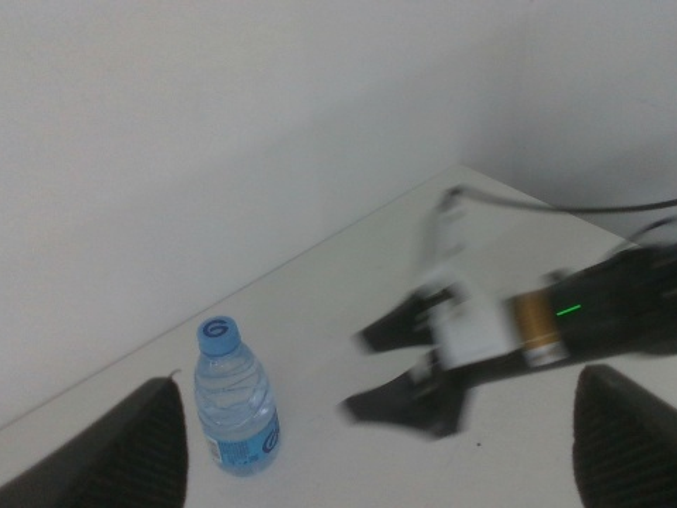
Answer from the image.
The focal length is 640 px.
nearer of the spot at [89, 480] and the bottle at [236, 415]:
spot at [89, 480]
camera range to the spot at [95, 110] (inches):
21
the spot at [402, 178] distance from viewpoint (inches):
35
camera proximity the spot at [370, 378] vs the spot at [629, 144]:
spot at [370, 378]
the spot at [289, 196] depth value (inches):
29
